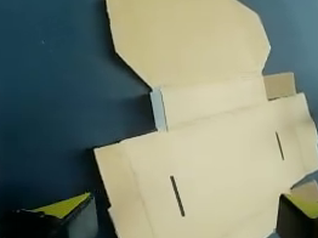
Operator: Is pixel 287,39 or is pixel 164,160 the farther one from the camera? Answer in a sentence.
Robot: Comparing pixel 164,160 and pixel 287,39, the more distant object is pixel 287,39.
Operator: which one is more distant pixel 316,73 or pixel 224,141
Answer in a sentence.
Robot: For pixel 316,73 versus pixel 224,141, the deeper object is pixel 316,73.
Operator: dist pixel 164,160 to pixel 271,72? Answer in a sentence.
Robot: Measured in 3D, the distance from pixel 164,160 to pixel 271,72 is 0.243 m.
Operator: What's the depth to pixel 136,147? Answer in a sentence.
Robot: In this image, the depth of pixel 136,147 is roughly 0.238 m.
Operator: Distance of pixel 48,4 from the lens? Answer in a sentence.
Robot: The depth of pixel 48,4 is 0.217 m.
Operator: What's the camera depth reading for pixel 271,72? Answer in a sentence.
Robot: From the lens, pixel 271,72 is about 0.375 m away.
